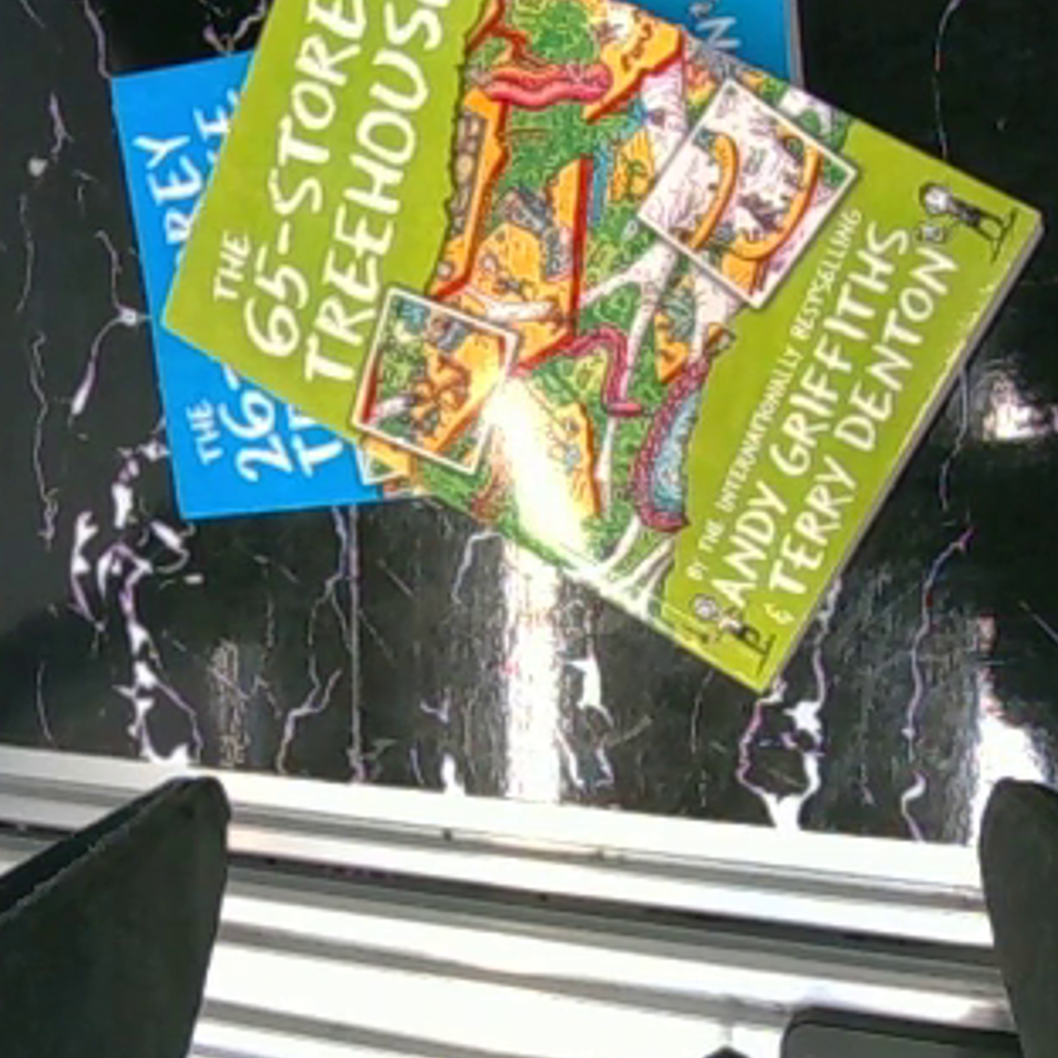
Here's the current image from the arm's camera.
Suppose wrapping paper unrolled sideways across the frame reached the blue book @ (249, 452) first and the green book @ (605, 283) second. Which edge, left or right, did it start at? Left.
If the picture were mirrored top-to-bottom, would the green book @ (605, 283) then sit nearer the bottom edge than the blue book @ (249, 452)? Yes.
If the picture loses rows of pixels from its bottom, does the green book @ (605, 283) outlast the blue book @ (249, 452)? Yes.
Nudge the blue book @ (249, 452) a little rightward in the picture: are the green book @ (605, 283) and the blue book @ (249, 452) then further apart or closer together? Closer together.
